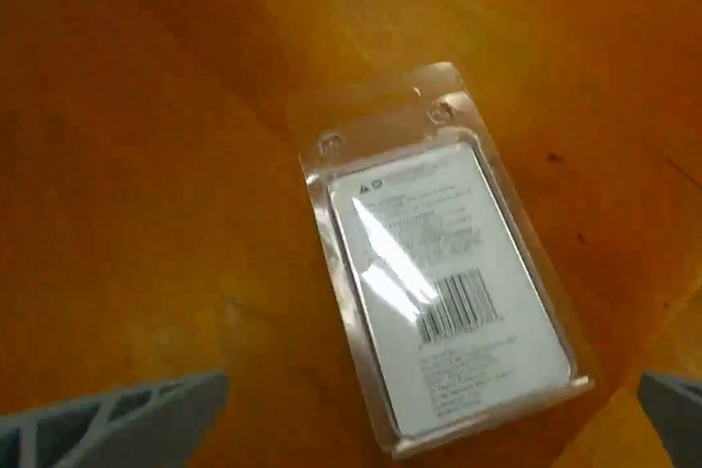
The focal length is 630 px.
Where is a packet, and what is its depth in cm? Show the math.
Position in the image: (443, 274)
Edge pixels: (332, 287), (526, 218)
Apparent span = sqrt((526 - 332)^2 + (287 - 218)^2) = 206 px
Real span: about 7.4 cm
Distance from the camera = focal length * real span / apparent span = 630 * 7.4 / 206 = 22.6 cm
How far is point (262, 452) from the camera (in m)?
0.197
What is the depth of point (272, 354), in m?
0.213
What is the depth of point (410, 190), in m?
0.231
